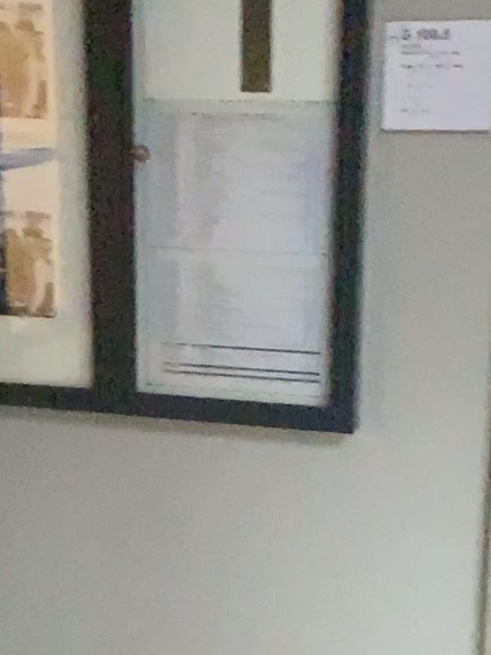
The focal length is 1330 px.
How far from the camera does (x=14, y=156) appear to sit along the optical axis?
290 centimetres

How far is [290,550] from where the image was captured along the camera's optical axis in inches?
114

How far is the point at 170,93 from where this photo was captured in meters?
2.78

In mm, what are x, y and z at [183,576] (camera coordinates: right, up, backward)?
(-140, -562, -2988)

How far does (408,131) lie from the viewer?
8.73ft

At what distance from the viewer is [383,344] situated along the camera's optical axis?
2.76 meters

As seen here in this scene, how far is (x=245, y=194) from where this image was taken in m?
2.78

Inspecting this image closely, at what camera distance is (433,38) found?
2.61m

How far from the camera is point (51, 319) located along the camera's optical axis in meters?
2.95

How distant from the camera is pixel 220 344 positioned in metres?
2.85
